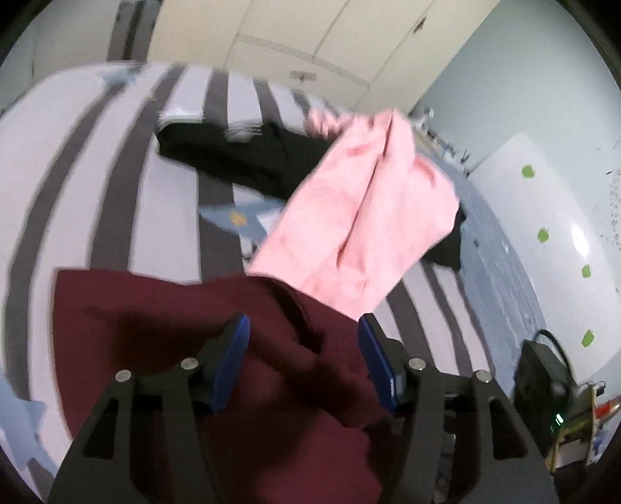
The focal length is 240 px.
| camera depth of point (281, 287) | 7 in |
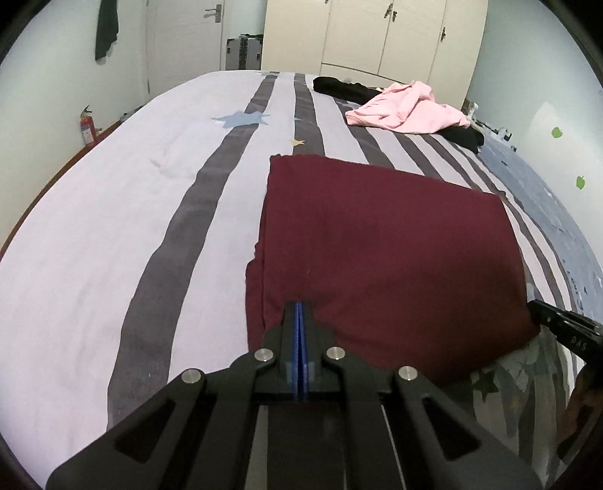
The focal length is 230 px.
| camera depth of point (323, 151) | 11 in |
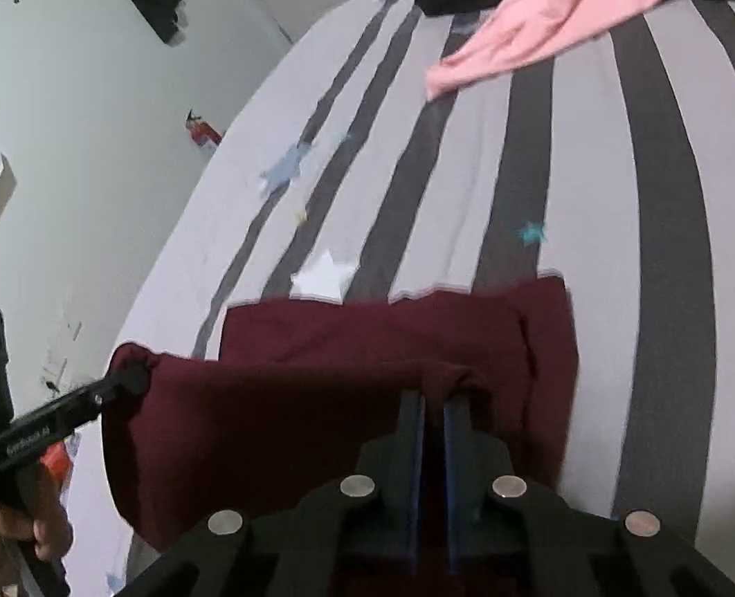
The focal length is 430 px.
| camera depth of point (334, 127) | 19 in |
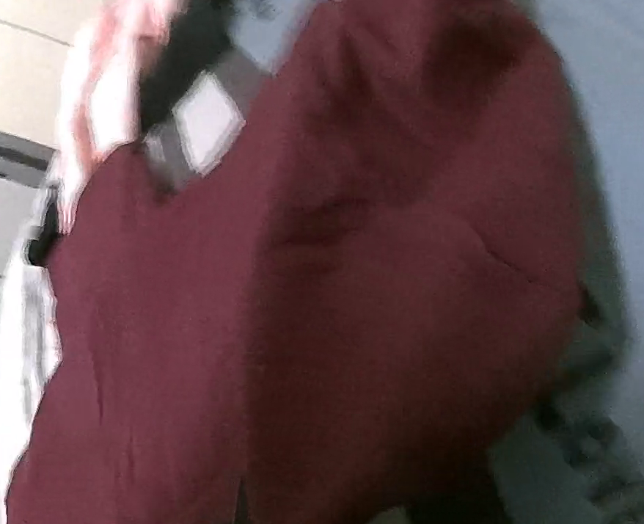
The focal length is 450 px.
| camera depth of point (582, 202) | 6 in |
